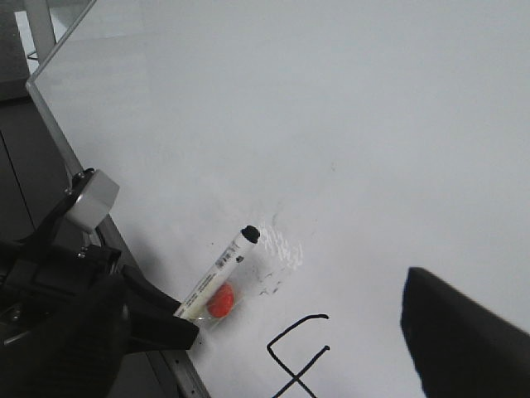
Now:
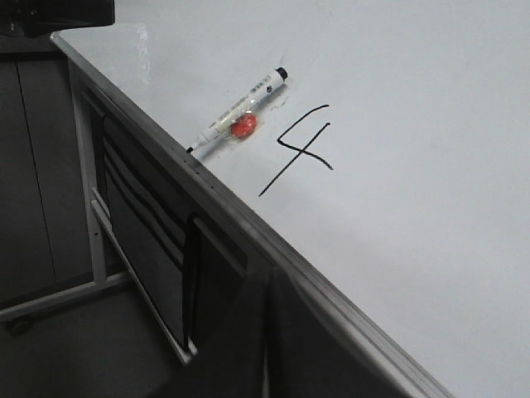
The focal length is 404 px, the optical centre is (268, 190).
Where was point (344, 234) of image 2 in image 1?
out of view
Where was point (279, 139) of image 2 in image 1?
[269, 347]
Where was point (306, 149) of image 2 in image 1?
[301, 378]
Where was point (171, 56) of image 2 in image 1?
[152, 162]
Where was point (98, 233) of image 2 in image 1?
hidden
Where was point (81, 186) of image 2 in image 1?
hidden
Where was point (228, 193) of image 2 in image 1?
out of view
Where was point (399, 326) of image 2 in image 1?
out of view
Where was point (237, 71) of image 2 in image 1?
[223, 216]
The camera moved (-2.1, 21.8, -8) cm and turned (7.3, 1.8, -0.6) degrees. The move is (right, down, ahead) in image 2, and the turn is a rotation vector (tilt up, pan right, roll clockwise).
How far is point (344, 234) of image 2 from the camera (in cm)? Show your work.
In image 1: out of view, so can't triangulate
Depth: about 31.1 cm
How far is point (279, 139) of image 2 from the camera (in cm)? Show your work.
In image 1: (269, 347)
Lens distortion: small
Corrected for the turn = (269, 347) rotated by (-7.3, -1.8, 0.6) degrees = (254, 410)
Parallax in y = 410 - 139 = 271 px
Pixels from centre = 410 - 190 = 220 px
Depth = (focal length * move down - pixels from centre * move ahead) / parallax = (404 * 21.8 - 220 * (-8)) / 271 = (8807.2 - (-1760)) / 271 = 10567.2 / 271 = 39.0 cm
